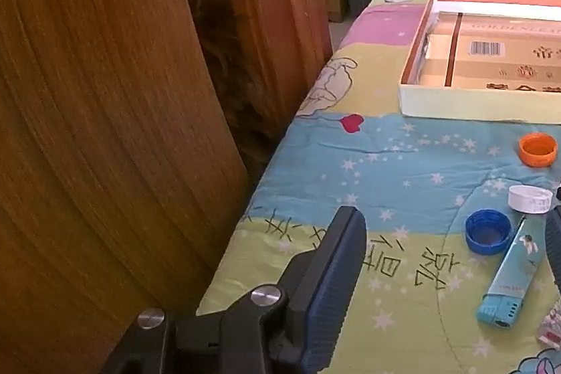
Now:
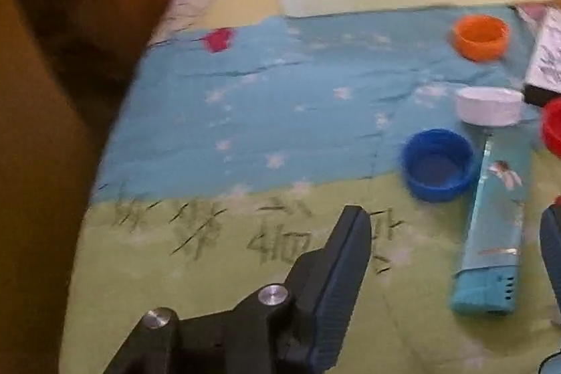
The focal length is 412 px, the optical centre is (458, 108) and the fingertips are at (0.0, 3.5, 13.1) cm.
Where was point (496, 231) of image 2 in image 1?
[514, 277]
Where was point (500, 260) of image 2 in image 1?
[512, 293]
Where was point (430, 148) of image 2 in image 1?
[485, 221]
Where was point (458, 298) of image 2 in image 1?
[480, 309]
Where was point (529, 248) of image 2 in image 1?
[532, 292]
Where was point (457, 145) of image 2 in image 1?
[503, 222]
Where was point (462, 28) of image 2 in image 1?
[525, 142]
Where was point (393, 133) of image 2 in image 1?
[465, 209]
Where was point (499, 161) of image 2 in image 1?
[526, 235]
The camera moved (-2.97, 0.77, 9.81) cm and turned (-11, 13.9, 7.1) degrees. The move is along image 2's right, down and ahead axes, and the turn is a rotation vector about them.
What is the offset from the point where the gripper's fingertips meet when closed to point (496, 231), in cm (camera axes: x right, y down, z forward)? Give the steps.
In image 1: (514, 277)
Lens distortion: too large to triangulate
Depth by eye ≈ 14.6 cm
Right of the camera ≈ 1.4 cm
Down from the camera ≈ 4.5 cm
From the fingertips = (right, down, depth) - fingertips = (1.4, 4.5, 14.6) - (0.0, 3.5, 13.1) = (1.4, 1.0, 1.5) cm
Between the fingers? maybe
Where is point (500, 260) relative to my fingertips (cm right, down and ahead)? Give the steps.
In image 1: (512, 293)
Lens distortion: too large to triangulate
Depth by eye ≈ 13.8 cm
Right of the camera ≈ 1.5 cm
Down from the camera ≈ 5.4 cm
From the fingertips = (right, down, depth) - fingertips = (1.5, 5.4, 13.8) - (0.0, 3.5, 13.1) = (1.5, 1.9, 0.7) cm
Between the fingers? no
